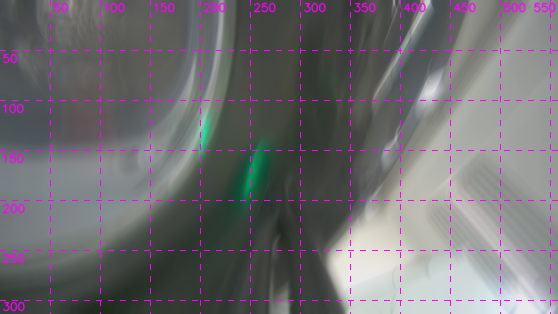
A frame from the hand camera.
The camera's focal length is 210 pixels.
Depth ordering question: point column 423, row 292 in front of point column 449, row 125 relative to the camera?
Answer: yes
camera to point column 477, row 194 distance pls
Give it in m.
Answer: It's 2.04 metres away.
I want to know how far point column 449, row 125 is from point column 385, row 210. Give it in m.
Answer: Roughly 1.54 metres.
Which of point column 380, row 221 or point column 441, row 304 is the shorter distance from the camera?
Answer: It's point column 441, row 304.
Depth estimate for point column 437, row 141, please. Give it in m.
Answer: Roughly 2.31 metres from the viewpoint.
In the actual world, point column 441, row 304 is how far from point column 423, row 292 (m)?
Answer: Approximately 0.11 metres.
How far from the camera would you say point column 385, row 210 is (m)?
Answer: Estimated at 3.22 metres.
